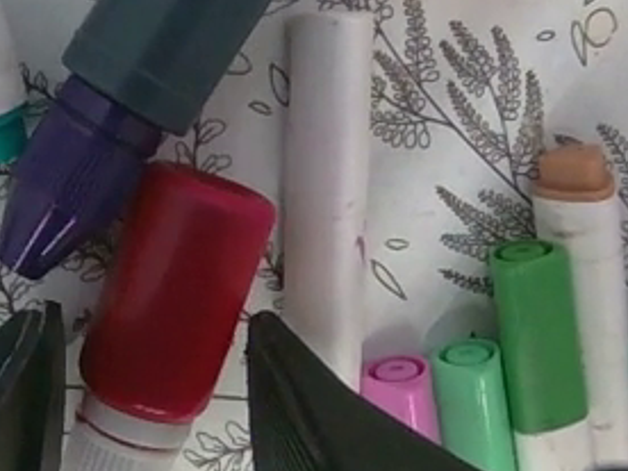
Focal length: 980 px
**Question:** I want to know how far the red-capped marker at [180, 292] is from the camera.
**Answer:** around 13.2 cm

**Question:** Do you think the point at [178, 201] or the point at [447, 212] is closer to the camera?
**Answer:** the point at [178, 201]

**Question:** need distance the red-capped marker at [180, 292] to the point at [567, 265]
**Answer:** around 6.6 cm

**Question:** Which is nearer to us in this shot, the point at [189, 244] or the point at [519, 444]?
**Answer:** the point at [189, 244]

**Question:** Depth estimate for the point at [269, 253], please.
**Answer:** around 15.7 cm

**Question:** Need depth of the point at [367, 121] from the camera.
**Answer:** around 15.0 cm

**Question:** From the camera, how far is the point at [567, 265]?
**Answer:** around 16.4 cm

